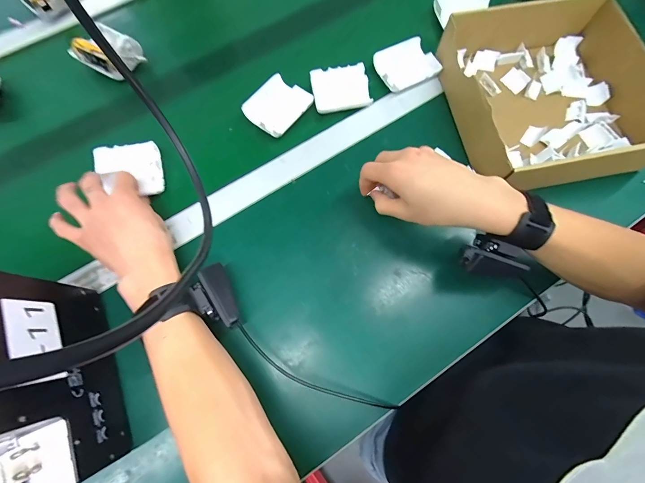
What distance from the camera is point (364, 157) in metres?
0.43

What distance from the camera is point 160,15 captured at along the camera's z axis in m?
0.83

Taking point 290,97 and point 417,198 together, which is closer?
point 417,198

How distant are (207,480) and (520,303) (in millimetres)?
369

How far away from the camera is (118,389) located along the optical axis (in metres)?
0.34

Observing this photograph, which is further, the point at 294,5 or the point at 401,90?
the point at 294,5

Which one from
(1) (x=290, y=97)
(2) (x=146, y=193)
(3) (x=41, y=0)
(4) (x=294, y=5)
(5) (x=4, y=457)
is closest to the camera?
(5) (x=4, y=457)

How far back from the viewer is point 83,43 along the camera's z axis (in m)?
0.45

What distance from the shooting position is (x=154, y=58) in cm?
88.1

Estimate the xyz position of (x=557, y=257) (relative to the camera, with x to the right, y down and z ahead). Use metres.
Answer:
(0.233, 0.016, 0.311)

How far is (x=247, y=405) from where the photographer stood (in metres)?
0.27

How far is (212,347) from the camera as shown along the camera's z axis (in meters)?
0.30

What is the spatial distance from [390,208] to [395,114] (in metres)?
0.20

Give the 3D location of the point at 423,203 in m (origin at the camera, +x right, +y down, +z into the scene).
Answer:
(0.100, -0.038, 0.311)

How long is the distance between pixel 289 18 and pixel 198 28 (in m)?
0.26

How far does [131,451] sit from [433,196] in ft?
1.33

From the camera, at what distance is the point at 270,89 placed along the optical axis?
44.3 centimetres

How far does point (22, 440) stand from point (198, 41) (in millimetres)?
984

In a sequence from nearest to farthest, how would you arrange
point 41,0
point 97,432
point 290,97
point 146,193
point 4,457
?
1. point 4,457
2. point 97,432
3. point 146,193
4. point 290,97
5. point 41,0

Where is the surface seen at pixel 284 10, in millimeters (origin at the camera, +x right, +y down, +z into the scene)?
(-107, -644, 873)

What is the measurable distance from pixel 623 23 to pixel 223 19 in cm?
88.9

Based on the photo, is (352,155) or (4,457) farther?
(352,155)

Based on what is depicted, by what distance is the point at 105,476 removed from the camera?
0.32m
